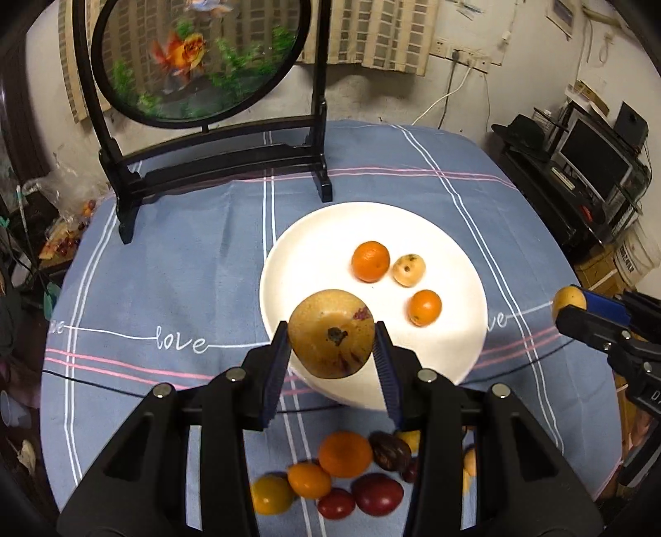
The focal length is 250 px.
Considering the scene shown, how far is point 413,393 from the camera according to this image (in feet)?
0.232

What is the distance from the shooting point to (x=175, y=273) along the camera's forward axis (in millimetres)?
280

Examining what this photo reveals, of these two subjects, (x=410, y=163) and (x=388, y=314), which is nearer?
(x=388, y=314)

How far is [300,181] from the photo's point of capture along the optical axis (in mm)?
405

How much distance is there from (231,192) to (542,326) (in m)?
0.517

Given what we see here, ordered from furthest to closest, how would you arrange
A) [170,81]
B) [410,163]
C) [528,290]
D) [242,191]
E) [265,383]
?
[410,163], [242,191], [528,290], [170,81], [265,383]

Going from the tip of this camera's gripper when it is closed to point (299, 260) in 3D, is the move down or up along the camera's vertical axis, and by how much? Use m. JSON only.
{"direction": "up", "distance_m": 0.036}

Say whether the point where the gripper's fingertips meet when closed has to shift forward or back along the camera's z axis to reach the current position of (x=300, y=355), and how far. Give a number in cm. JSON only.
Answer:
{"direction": "back", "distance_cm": 2.6}

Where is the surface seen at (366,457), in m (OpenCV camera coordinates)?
(0.030, 0.162, 0.162)

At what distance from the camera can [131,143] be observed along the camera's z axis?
776mm

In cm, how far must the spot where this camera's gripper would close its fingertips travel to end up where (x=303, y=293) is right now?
14.5

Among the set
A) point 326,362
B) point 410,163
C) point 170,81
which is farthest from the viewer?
point 410,163

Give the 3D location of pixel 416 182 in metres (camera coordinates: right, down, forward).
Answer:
(0.149, -0.137, 0.404)

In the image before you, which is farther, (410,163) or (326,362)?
(410,163)

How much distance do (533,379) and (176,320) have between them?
17.40 inches

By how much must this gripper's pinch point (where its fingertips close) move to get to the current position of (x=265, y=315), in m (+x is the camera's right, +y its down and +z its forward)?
(-0.060, 0.015, 0.097)

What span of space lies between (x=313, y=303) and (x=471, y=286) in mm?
248

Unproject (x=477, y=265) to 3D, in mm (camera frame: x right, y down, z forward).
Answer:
(208, 6, 315)

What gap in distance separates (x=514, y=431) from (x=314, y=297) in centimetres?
9.3

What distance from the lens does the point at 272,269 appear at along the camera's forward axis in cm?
26.3

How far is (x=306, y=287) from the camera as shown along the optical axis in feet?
0.912

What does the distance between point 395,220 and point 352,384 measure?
0.215 meters

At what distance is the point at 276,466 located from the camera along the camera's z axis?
0.173 metres

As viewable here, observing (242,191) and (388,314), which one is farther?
(242,191)

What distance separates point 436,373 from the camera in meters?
0.075

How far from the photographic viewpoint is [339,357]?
9.9 centimetres

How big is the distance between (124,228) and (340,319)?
392mm
